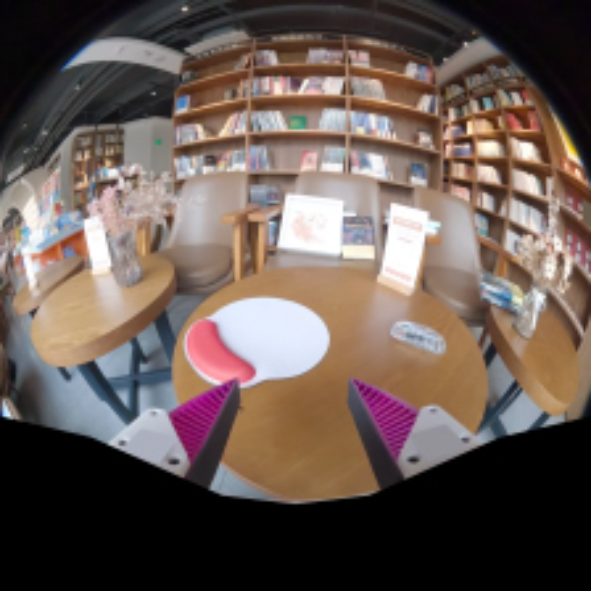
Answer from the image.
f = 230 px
Query: The spot at (x=368, y=481) — depth?
Result: ~18.0cm
Query: Kindly provide the distance between the spot at (x=368, y=481) and the spot at (x=410, y=354).
Result: ~24.5cm
Query: Depth reading at the spot at (x=415, y=178)?
Result: ~175.3cm
Query: The spot at (x=228, y=397) and the spot at (x=257, y=397): which is further from the camera?
Result: The spot at (x=257, y=397)
